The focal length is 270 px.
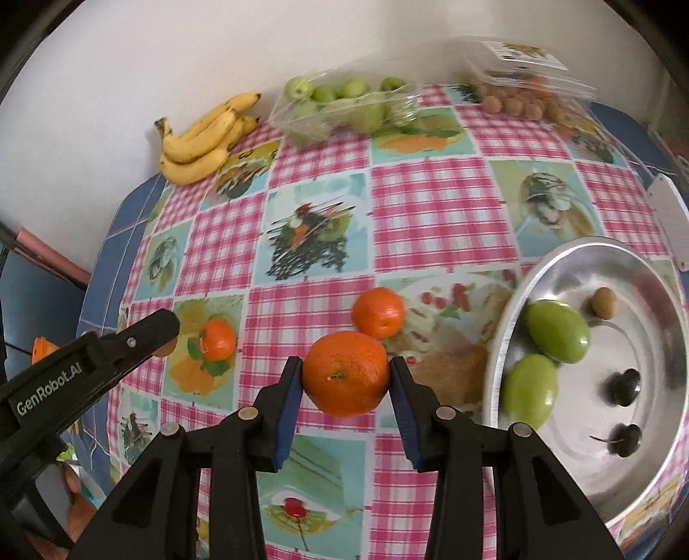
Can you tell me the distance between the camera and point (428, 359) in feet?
0.58

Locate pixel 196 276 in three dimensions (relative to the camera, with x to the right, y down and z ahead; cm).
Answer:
(-17.4, -2.3, 27.8)

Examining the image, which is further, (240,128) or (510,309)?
(240,128)

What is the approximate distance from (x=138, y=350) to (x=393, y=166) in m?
0.26

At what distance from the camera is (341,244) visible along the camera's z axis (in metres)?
0.23

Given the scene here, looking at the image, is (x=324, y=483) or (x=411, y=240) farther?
(x=411, y=240)

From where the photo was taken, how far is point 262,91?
0.32 metres

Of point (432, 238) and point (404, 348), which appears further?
point (432, 238)

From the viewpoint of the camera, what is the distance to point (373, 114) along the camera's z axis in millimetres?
237

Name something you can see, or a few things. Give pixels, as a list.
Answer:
- bowl [603,267]

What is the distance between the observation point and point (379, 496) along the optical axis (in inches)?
5.84

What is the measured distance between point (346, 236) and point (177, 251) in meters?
0.24

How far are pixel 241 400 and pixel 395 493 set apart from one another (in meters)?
0.15

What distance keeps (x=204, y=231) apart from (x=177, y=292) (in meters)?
0.09

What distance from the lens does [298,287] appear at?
0.748ft

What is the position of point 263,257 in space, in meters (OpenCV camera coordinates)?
(-0.079, -0.038, 0.253)

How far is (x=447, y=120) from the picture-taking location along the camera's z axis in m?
0.25

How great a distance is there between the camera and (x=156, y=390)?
9.48 inches
